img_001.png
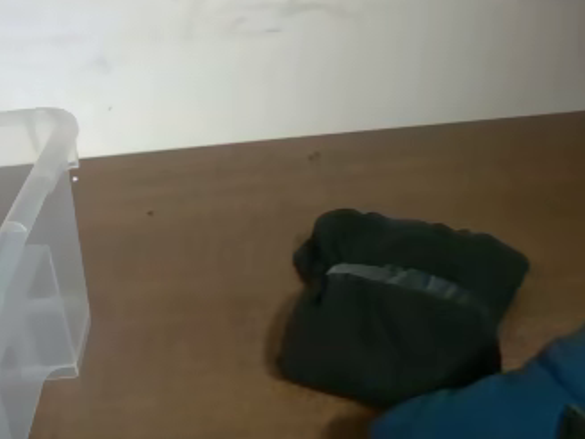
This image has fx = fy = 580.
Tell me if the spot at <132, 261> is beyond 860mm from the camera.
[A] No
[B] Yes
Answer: A
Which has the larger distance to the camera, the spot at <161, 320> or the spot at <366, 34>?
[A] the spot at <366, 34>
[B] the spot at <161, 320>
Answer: A
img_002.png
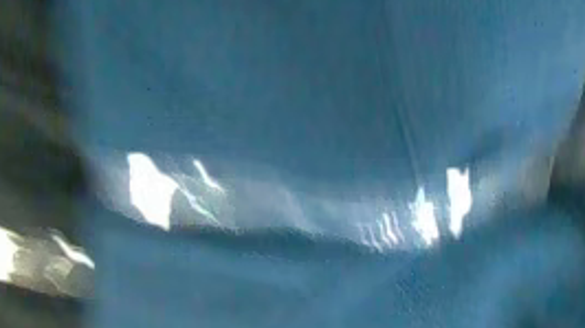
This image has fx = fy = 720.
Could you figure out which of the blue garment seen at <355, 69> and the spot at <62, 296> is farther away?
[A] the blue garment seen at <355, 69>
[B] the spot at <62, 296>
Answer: B
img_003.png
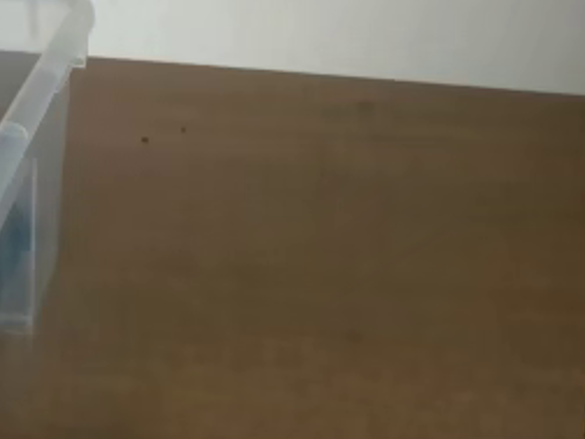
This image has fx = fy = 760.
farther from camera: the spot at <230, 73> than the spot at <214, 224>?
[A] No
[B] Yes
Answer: B
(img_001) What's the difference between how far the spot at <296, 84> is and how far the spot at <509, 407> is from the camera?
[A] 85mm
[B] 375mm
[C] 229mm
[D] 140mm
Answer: B
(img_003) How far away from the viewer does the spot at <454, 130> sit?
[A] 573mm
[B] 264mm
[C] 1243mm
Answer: A
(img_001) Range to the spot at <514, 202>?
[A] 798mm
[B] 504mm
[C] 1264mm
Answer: B
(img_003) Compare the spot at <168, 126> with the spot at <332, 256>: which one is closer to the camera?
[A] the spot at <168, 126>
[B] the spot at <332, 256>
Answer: B
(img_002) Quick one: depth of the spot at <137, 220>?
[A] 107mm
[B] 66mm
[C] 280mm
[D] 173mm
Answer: D
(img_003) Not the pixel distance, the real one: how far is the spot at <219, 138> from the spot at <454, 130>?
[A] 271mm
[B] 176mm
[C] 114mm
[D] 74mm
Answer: B
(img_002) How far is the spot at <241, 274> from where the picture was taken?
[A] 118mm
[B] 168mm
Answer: B
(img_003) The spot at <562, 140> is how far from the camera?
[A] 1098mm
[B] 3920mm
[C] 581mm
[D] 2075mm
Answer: C
